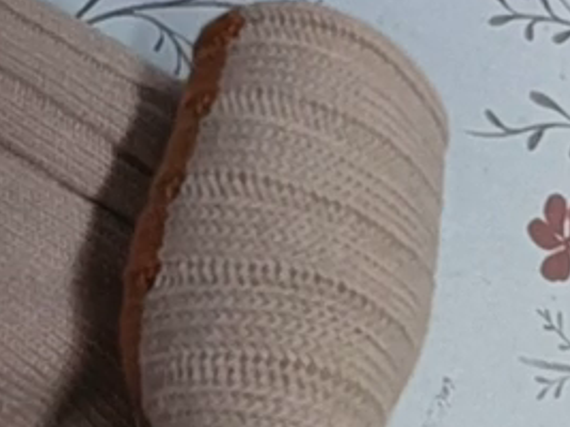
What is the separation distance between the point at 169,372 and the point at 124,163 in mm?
45

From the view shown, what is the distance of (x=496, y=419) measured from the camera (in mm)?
128

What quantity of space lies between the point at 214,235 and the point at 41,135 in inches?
1.73

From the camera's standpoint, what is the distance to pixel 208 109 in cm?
9.4

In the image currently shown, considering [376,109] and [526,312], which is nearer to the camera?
[376,109]

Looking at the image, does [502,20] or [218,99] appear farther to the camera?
[502,20]

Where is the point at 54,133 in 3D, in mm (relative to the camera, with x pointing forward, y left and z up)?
(112, 37, 12)

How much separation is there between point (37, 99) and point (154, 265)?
0.142ft

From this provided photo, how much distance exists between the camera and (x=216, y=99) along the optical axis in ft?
0.307

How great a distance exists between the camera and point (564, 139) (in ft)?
0.496

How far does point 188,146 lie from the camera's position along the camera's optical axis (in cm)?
9.3

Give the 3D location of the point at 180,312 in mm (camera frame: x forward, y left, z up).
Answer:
(81, 12, -11)

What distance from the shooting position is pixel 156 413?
0.079 meters

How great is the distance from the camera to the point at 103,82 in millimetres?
117

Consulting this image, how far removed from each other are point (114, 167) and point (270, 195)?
38 millimetres

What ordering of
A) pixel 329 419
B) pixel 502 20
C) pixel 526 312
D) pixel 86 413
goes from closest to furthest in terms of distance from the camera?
pixel 329 419 < pixel 86 413 < pixel 526 312 < pixel 502 20

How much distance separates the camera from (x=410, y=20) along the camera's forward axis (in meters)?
0.152

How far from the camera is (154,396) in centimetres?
8.0

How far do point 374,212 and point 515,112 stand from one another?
0.077 m

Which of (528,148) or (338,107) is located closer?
(338,107)

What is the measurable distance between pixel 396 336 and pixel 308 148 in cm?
2.5

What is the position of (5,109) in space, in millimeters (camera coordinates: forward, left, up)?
(111, 45, 16)

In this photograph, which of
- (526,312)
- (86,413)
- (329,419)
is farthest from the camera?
(526,312)
